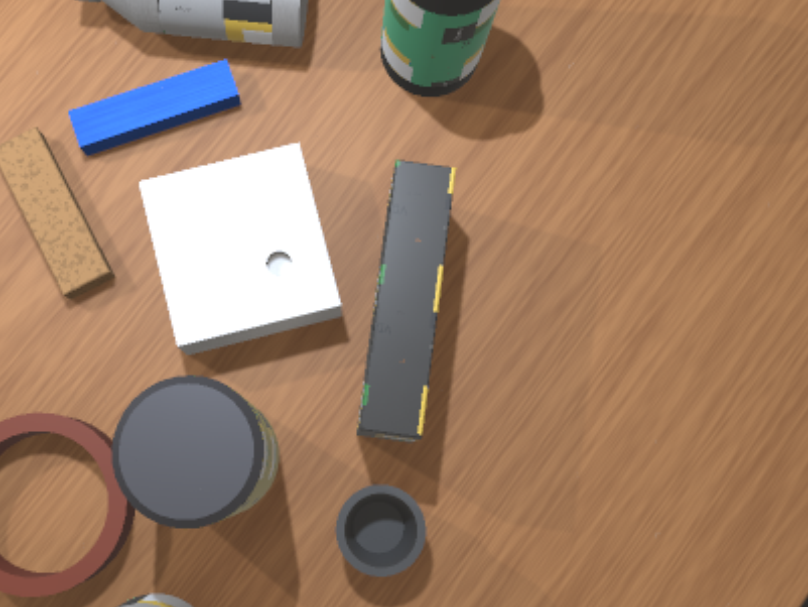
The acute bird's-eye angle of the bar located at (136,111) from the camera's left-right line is 20 degrees.
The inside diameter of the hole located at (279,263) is 14 mm.
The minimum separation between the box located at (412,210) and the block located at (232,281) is 17 mm.
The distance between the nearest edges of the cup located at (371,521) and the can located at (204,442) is 39 mm.
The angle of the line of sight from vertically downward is 11 degrees.
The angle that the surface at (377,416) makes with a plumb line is 90 degrees.
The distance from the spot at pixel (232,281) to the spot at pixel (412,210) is 102 mm.
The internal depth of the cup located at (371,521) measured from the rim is 28 mm.
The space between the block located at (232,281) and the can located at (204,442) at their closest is 26 mm.
